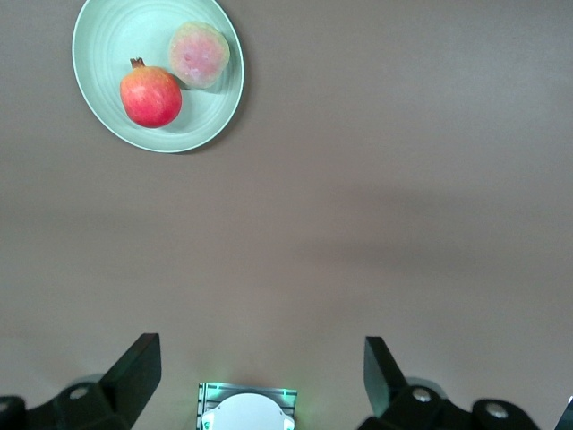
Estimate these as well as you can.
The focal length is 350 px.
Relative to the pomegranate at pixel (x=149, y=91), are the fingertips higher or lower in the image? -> Lower.
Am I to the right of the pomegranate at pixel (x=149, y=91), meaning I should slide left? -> Yep.
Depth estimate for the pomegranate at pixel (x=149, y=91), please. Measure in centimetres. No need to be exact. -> 38 centimetres.
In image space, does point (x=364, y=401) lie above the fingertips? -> Nope.
